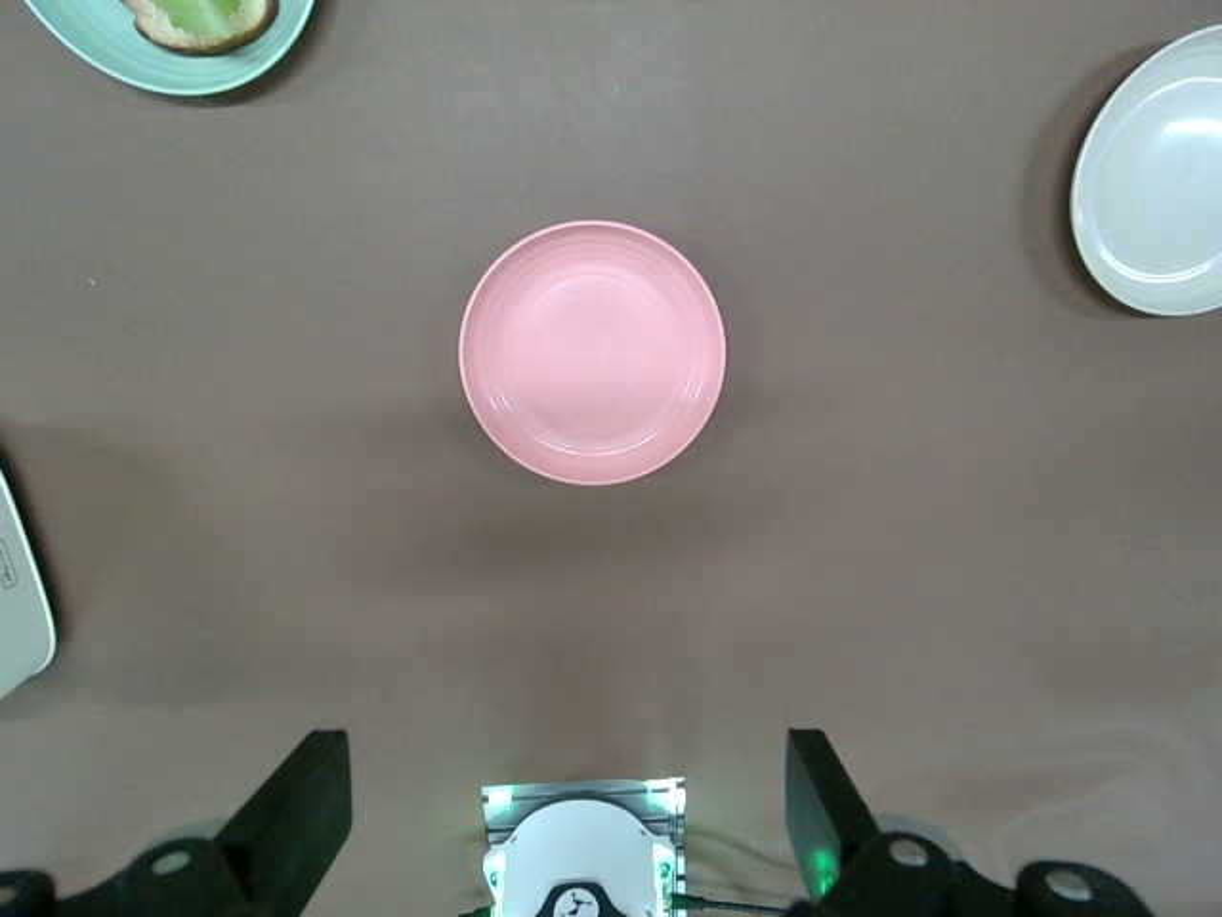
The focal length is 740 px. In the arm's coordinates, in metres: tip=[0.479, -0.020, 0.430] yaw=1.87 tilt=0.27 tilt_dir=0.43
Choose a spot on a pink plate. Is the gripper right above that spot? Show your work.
Pink plate: pixel (594, 352)
Going straight down, the gripper lands at: (581, 354)
Gap right in the picture ≈ 0.010 m
Gap up in the picture ≈ 0.001 m
Picture right, in the arm's axes = (cos(yaw), sin(yaw)) = (cos(1.87), sin(1.87)) = (-0.295, 0.956)
Picture up, in the arm's axes = (-sin(yaw), cos(yaw)) = (-0.956, -0.295)
Move = gap right × picture right + gap up × picture up = 0.010 × (-0.295, 0.956) + 0.001 × (-0.956, -0.295) = (-0.004, 0.009) m
Target = tip + move = (0.479, -0.020) + (-0.004, 0.009) = (0.475, -0.011) m
Length of the move = √((-0.004)² + 0.009²) = 0.010 m
Lined up (within 0.02 m)? 0.010 < 0.02, so yes
